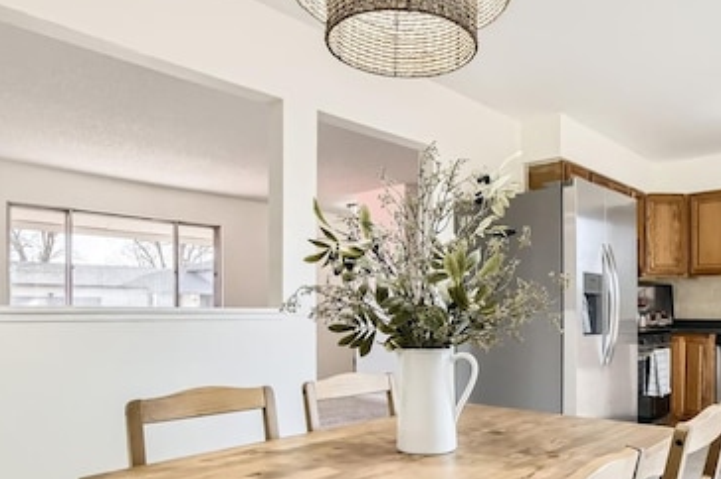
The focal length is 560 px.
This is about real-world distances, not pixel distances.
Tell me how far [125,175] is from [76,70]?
9.85 ft

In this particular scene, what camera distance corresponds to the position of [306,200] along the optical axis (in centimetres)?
284

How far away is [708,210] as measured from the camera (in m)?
4.74

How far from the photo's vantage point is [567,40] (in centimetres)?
298

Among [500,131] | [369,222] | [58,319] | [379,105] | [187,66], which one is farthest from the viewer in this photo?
[500,131]

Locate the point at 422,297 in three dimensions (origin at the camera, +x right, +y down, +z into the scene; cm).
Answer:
(16, 14, 135)

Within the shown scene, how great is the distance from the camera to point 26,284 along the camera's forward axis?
6485 millimetres

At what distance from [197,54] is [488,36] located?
1.45 metres

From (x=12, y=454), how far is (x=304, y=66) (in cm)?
205

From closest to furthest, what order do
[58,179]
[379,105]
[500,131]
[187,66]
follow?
[187,66], [379,105], [500,131], [58,179]

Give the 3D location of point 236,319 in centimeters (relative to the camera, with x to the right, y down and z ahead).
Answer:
(-53, 36, 256)

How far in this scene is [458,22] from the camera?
63.6 inches

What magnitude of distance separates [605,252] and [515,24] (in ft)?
4.89

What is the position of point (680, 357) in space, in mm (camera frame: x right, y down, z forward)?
(2781, 1014, 4460)

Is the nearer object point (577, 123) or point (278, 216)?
point (278, 216)

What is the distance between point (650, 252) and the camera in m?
4.72

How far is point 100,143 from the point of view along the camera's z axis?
551cm

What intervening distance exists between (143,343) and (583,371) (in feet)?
7.64

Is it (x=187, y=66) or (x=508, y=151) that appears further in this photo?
(x=508, y=151)

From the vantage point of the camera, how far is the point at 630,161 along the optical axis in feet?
15.9

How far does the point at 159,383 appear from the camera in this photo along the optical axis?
235 cm

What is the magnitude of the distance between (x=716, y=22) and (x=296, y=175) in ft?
7.27

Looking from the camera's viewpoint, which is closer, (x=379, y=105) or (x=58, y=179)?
(x=379, y=105)
